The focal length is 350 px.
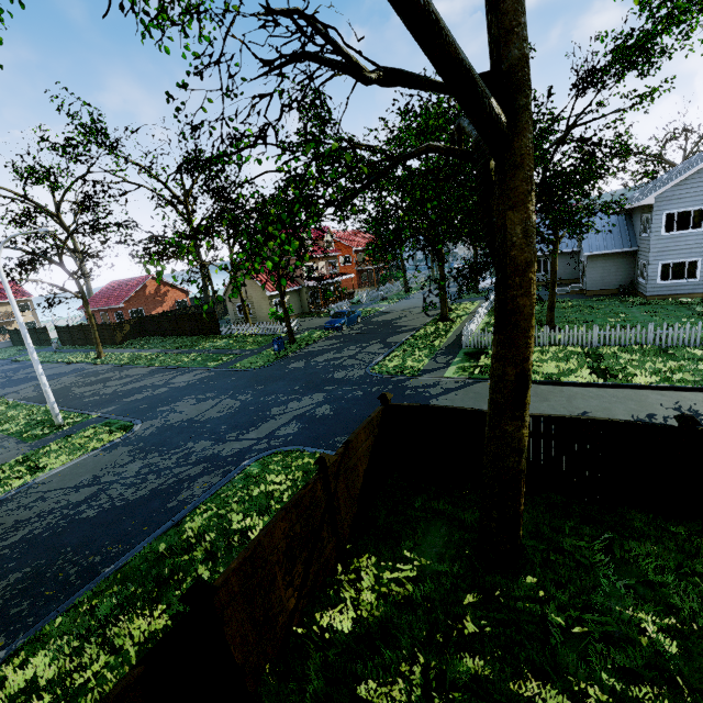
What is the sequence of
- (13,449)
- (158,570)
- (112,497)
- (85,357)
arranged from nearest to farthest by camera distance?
(158,570)
(112,497)
(13,449)
(85,357)

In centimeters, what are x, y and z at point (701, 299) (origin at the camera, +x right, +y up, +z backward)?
(2188, 326, -2198)

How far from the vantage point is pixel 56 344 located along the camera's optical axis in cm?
4194

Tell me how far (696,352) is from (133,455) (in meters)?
22.3

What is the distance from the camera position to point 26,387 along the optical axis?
25391 mm

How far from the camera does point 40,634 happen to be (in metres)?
6.32

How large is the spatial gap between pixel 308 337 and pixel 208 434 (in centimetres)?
1514

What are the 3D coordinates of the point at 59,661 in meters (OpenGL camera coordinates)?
(-4.83, -5.14, -5.82)

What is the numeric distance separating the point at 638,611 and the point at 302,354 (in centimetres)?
2026

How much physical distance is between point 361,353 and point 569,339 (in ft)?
36.1

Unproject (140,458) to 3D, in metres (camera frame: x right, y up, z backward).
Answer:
(-7.46, -3.78, -12.41)

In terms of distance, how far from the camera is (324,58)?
4.29m

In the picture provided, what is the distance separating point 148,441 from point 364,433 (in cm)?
1023

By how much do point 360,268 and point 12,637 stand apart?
49.8m

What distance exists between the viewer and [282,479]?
32.7 ft

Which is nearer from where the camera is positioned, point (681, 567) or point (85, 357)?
point (681, 567)

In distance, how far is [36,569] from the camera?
796 cm

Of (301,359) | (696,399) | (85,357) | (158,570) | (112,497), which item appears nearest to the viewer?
(158,570)

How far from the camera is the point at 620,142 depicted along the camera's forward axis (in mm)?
12086

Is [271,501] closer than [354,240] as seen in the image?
Yes

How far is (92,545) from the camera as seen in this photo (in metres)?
8.48

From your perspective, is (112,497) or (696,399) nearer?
(112,497)

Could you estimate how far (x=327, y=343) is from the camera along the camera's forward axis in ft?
84.1
